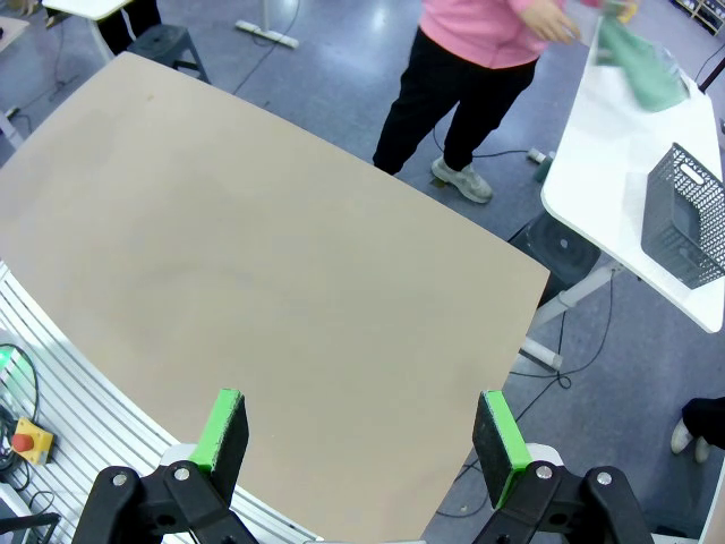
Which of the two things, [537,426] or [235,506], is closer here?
[235,506]

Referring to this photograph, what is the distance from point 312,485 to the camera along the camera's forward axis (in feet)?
1.82

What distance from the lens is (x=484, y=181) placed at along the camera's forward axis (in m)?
1.79

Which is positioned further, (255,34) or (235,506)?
(255,34)

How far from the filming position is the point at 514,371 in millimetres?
1558

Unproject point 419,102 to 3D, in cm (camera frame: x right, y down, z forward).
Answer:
(16.9, -54.8, 117.9)

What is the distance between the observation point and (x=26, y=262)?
62.3cm

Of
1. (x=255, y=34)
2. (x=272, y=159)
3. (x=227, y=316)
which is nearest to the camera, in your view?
(x=227, y=316)

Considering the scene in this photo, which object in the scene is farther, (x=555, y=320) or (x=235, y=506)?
(x=555, y=320)

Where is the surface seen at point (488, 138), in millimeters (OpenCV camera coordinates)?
(653, -746, 2011)

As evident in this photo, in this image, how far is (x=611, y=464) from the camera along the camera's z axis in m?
1.44

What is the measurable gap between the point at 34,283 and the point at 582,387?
1.89 metres

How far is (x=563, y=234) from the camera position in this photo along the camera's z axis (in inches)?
51.49

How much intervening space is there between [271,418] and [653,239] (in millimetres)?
836

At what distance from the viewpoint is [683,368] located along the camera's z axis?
1623 millimetres

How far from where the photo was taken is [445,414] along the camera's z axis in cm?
61.3

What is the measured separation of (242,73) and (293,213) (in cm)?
178.0

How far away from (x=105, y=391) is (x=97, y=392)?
0.02 m

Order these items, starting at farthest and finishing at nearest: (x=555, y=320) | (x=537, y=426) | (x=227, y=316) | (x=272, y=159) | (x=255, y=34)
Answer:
(x=255, y=34)
(x=555, y=320)
(x=537, y=426)
(x=272, y=159)
(x=227, y=316)

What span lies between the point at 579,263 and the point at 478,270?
771 mm

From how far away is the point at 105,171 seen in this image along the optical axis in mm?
715

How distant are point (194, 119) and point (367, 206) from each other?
1.404 ft

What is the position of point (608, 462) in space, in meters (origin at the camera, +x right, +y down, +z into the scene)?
(1.059, 0.791, 1.436)
